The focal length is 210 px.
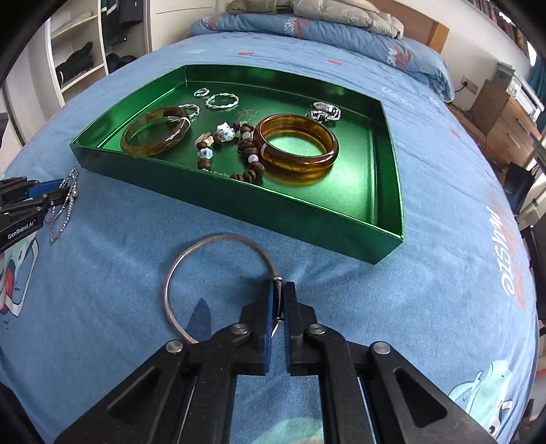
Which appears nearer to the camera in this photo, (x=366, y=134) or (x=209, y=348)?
(x=209, y=348)

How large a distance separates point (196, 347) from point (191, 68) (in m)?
0.355

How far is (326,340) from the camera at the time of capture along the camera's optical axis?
0.222 feet

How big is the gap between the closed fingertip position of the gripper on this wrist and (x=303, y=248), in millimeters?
31

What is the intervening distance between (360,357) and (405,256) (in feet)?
0.332

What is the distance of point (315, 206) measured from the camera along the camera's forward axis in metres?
0.103

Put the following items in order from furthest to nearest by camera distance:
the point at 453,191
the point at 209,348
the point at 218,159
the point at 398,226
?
the point at 453,191 → the point at 218,159 → the point at 398,226 → the point at 209,348

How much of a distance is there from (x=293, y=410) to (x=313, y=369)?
50mm

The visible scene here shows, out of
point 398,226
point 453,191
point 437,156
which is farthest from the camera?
point 437,156

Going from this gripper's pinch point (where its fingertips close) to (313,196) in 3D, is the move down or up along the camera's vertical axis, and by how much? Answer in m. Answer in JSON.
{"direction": "up", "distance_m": 0.063}

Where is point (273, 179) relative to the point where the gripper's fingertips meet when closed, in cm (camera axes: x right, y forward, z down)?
(-0.4, 2.4, -7.6)

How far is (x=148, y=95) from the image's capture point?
0.195 meters

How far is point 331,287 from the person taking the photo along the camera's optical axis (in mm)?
118

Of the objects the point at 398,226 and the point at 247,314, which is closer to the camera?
the point at 247,314

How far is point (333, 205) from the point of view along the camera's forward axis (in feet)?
0.487

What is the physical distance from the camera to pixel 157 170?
0.115 m

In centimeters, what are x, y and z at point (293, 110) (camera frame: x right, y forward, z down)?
(1.8, 21.7, -14.4)

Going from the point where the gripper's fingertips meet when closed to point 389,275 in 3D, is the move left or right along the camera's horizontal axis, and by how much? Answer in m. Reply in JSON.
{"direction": "right", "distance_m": 0.074}

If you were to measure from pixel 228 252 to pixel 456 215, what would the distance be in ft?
0.772

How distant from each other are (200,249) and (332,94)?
248 millimetres

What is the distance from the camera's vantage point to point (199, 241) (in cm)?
12.1

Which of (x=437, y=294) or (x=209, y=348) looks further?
(x=437, y=294)

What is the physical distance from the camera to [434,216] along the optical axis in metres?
0.163

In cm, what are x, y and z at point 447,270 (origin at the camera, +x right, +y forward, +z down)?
(14.4, 13.3, 3.2)

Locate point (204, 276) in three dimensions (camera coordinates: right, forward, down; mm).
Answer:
(-41, 112, 25)

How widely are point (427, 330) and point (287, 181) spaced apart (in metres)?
0.151

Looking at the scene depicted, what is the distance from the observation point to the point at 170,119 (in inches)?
7.13
